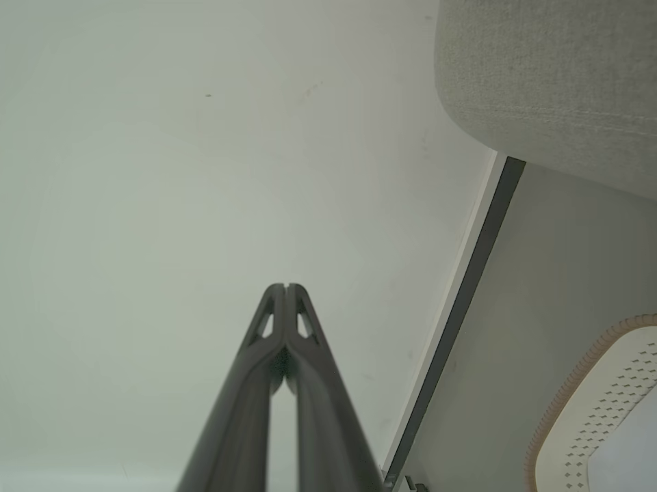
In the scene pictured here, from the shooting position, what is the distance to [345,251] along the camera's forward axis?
696 millimetres

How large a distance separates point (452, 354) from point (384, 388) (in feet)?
0.627

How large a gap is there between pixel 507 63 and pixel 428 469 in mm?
982

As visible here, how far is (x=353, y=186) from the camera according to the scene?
0.647 m

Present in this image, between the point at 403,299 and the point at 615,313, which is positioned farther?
the point at 403,299

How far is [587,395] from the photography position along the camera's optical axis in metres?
0.378

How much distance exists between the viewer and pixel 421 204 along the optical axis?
68.4 centimetres

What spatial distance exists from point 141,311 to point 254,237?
0.305 m

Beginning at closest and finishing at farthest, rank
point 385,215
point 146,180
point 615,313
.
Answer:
point 615,313
point 146,180
point 385,215

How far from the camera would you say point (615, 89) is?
18.2 cm

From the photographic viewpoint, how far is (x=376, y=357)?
0.815 metres

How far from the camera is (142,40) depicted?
0.502 m

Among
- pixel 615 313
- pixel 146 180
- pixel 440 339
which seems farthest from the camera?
pixel 440 339

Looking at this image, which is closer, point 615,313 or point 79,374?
point 615,313

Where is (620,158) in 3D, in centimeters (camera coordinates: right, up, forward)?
(16.7, 5.0, 20.7)

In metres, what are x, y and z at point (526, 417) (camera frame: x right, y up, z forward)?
(0.362, -0.314, 0.617)

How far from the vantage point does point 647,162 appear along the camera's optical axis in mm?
191

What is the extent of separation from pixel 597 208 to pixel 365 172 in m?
0.364

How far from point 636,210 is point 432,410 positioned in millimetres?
658

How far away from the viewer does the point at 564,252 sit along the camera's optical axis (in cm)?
59.3

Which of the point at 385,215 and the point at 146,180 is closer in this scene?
the point at 146,180

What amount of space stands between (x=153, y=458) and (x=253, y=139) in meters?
0.908

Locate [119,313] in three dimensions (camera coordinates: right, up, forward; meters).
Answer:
(-0.455, -0.147, 0.667)
